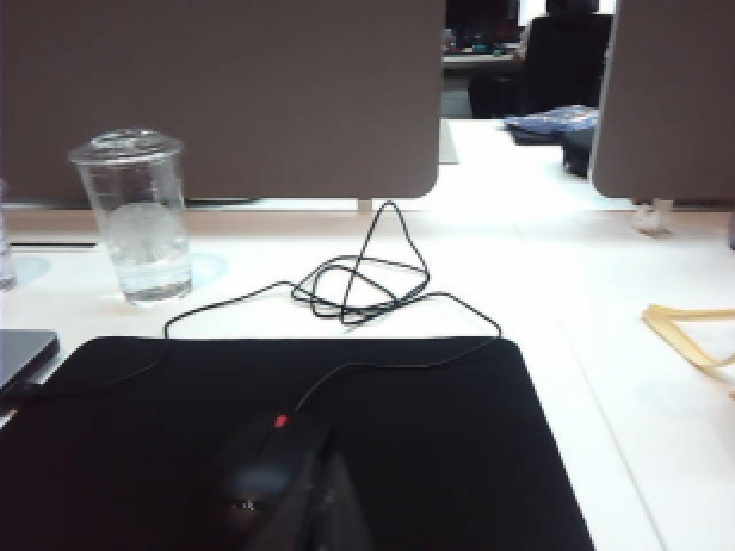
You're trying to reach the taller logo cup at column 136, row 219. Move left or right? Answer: Left.
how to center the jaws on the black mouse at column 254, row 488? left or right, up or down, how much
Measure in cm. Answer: Left by 5.4 centimetres; down by 14.9 centimetres.
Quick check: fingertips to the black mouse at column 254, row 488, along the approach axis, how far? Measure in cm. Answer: 10.6 centimetres.
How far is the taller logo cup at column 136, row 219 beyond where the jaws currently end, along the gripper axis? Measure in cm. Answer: 34.9 centimetres.
